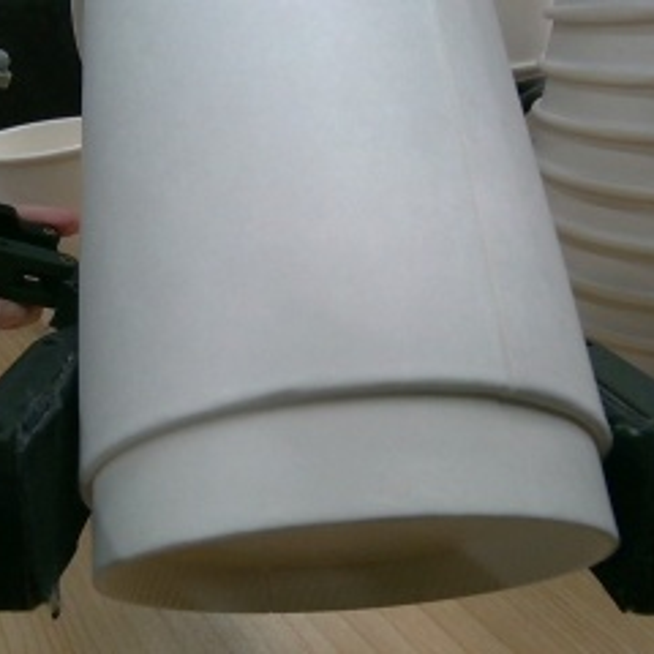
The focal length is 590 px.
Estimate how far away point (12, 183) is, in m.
0.29
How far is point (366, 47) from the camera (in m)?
0.07
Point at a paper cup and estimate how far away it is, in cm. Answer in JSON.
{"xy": [344, 437], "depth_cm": 5.6}
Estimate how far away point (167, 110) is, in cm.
7.1
